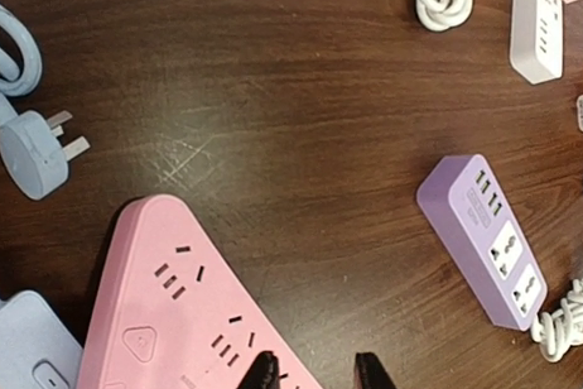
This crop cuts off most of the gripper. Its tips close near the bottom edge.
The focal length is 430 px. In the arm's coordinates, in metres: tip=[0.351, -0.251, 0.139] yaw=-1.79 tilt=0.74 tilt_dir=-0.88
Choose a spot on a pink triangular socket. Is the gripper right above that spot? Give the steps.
Pink triangular socket: pixel (169, 327)
Where the gripper would land: (207, 294)
Error right in the image ≈ -0.020 m
Error up in the image ≈ -0.013 m
Image right, in the arm's axes = (cos(yaw), sin(yaw)) = (cos(-1.79), sin(-1.79)) = (-0.217, -0.976)
Image up, in the arm's axes = (-sin(yaw), cos(yaw)) = (0.976, -0.217)
Move = error right × image right + error up × image up = -0.020 × (-0.217, -0.976) + (-0.013) × (0.976, -0.217) = (-0.008, 0.022) m
Target = tip + move = (0.351, -0.251) + (-0.008, 0.022) = (0.343, -0.229) m
Distance to move = √((-0.008)² + 0.022²) = 0.023 m
Lined up (within 0.02 m)? 0.023 ≥ 0.02, so no
